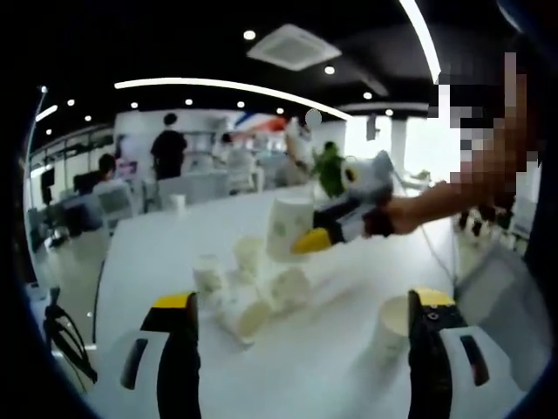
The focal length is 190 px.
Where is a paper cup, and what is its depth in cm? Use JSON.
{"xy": [291, 216], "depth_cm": 23.6}
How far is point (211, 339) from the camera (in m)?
0.218
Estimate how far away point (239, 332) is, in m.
0.210
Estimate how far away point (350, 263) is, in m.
0.453
